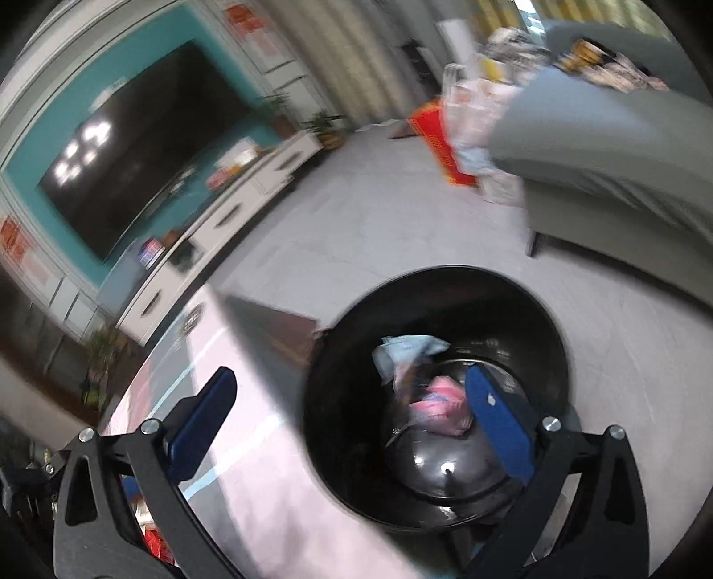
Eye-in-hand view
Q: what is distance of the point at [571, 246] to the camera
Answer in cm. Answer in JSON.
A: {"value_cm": 61.0}
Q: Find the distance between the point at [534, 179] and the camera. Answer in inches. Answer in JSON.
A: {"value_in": 17.0}
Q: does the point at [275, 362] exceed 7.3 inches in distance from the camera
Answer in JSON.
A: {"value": true}
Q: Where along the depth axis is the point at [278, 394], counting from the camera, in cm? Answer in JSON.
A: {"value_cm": 28.0}
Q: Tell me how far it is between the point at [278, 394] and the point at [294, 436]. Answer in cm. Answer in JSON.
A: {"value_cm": 6.4}
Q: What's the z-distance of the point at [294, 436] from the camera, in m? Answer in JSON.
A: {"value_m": 0.226}
